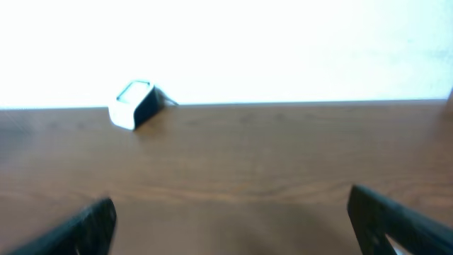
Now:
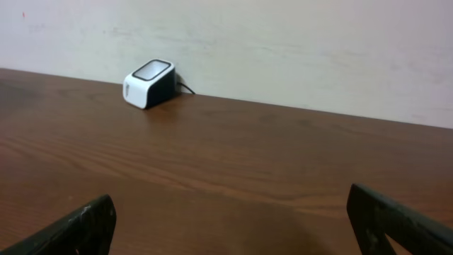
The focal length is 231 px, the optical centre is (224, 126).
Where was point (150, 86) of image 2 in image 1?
[135, 109]
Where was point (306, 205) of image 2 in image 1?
[284, 196]
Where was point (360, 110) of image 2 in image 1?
[330, 95]
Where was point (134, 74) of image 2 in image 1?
[118, 98]
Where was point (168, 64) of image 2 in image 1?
[148, 84]
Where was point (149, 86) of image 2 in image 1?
[134, 109]
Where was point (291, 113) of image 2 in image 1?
[268, 109]
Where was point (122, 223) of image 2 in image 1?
[134, 240]
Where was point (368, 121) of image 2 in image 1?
[337, 105]
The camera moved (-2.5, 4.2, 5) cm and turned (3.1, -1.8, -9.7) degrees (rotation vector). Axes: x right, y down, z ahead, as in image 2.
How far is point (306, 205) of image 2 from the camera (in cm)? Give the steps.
Match in image 1: (284, 196)
Lens distortion: small
Without the rotation = (284, 196) rotated by (-3.1, 1.8, 9.7) degrees = (279, 221)
Disparity in x = 279 - 306 = -27 px
Pixels from centre = 279 - 224 = 55 px
Depth = (focal length * move right - pixels from centre * move ahead) / disparity = (231 * (-2.5) - 55 * 5) / (-27) = (-577.5 - 275) / (-27) = -852.5 / (-27) = 31.6 cm
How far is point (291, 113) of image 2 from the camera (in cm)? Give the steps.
Match in image 1: (268, 109)
Lens distortion: small
Without the rotation = (268, 109) rotated by (-3.1, 1.8, 9.7) degrees = (277, 130)
Disparity in y = 130 - 113 = 17 px
Pixels from centre = 130 - 126 = 4 px
Depth = (focal length * move down - pixels from centre * move ahead) / disparity = (231 * 4.2 - 4 * 5) / 17 = (970.2 - 20) / 17 = 950.2 / 17 = 55.9 cm
